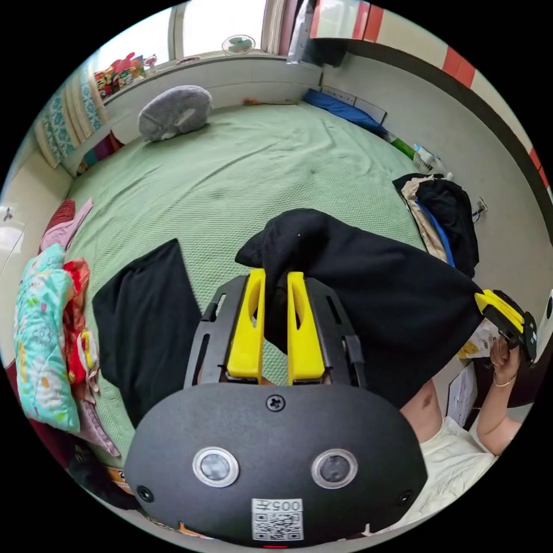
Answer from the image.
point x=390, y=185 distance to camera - 0.51 metres
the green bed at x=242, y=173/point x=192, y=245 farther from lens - the green bed at x=242, y=173
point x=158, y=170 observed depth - 0.47 metres
